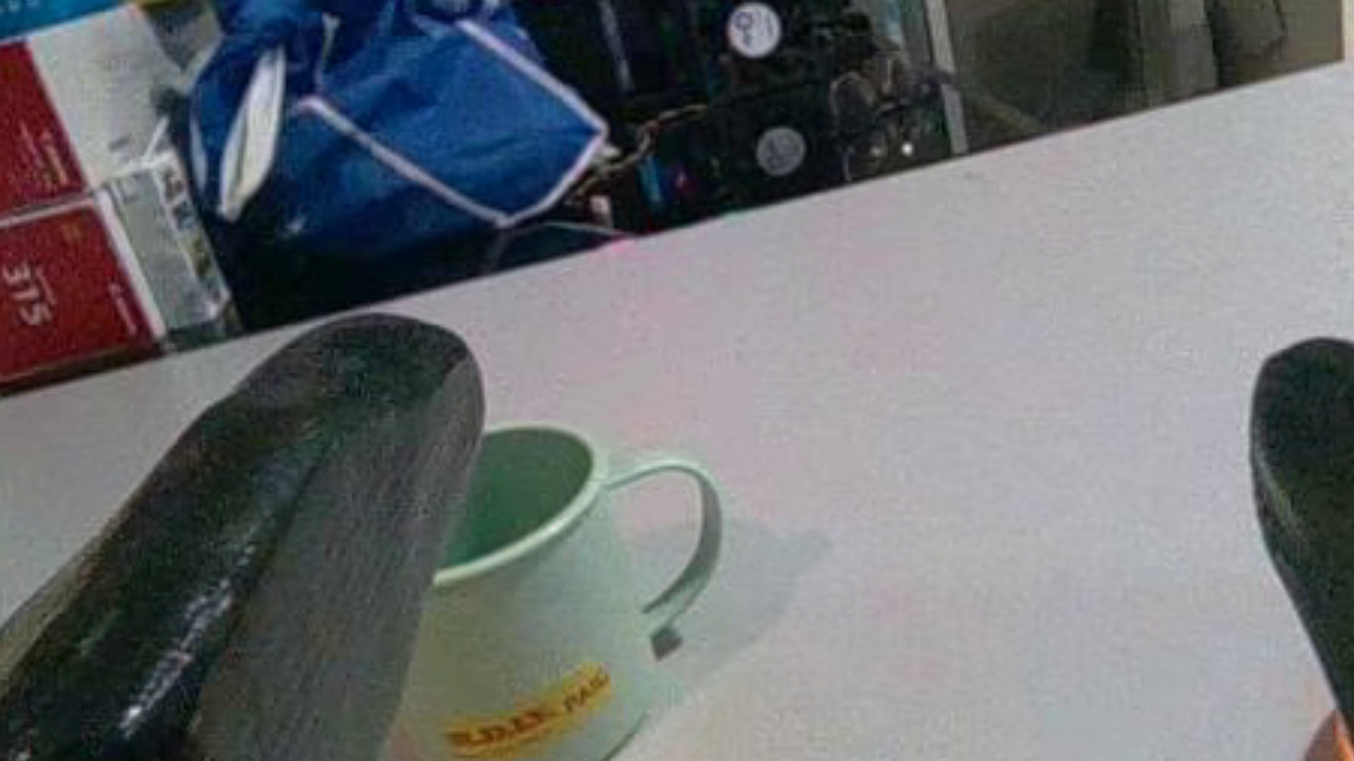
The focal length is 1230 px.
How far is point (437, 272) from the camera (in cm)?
84.9
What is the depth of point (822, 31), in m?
1.182
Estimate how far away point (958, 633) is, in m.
0.355
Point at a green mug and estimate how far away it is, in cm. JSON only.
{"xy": [531, 681], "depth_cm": 32.3}
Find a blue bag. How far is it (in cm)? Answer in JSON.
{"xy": [377, 112], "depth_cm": 82.5}
